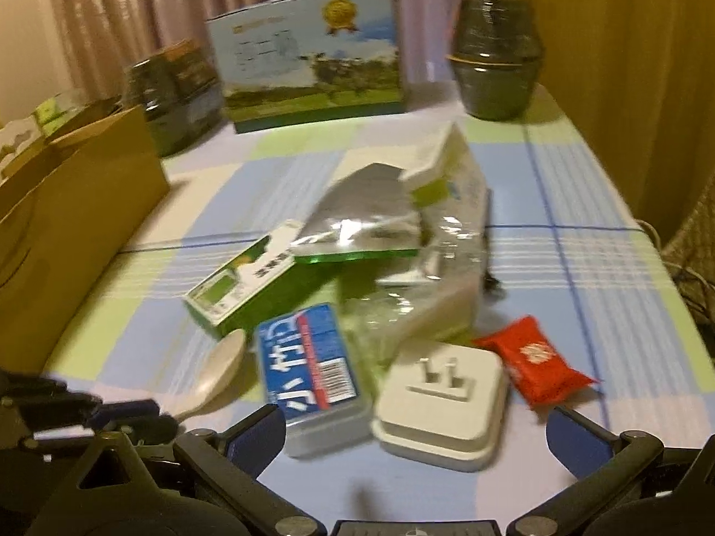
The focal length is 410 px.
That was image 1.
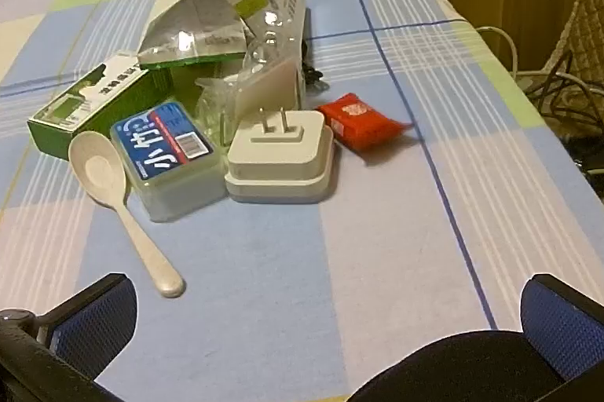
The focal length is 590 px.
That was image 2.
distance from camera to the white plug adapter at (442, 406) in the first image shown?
7.7 in

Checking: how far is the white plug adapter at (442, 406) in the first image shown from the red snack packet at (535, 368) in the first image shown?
2.2 in

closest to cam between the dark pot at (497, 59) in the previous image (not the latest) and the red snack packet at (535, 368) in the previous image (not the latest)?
the red snack packet

